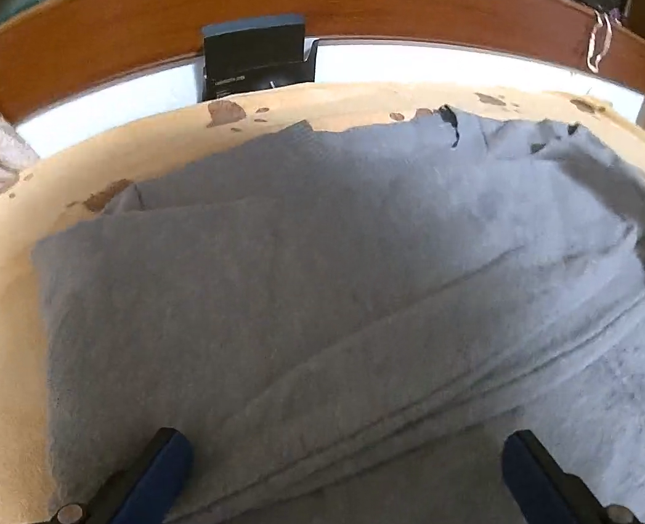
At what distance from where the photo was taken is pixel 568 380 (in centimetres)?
12.3

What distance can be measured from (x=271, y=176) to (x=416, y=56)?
30.6 centimetres

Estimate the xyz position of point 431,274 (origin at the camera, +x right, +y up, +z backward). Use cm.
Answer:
(4.3, -0.5, -14.6)

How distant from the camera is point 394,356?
0.119 m

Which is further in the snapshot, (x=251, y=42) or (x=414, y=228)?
(x=251, y=42)

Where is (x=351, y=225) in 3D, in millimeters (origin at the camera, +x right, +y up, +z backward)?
(13, 17, -172)

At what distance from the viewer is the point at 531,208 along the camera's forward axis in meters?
0.189

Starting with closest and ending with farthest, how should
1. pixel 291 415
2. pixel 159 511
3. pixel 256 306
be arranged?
pixel 159 511 → pixel 291 415 → pixel 256 306

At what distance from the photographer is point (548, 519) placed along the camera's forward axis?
0.062 m

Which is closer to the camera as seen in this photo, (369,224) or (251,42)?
(369,224)

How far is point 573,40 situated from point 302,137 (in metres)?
0.491

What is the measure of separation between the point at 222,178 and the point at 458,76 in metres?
0.370

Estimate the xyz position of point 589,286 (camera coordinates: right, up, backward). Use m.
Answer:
(0.129, -0.006, -0.151)

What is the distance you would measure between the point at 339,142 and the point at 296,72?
165 millimetres

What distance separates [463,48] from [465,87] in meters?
0.054

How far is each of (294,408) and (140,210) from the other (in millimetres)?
137

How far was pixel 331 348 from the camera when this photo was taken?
0.120 metres

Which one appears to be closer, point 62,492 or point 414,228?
point 62,492

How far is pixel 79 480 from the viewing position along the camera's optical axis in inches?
3.51

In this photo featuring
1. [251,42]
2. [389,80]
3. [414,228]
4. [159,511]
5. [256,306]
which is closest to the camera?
[159,511]

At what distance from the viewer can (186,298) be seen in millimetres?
137

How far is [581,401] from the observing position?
116 millimetres

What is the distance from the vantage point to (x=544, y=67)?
0.438 meters
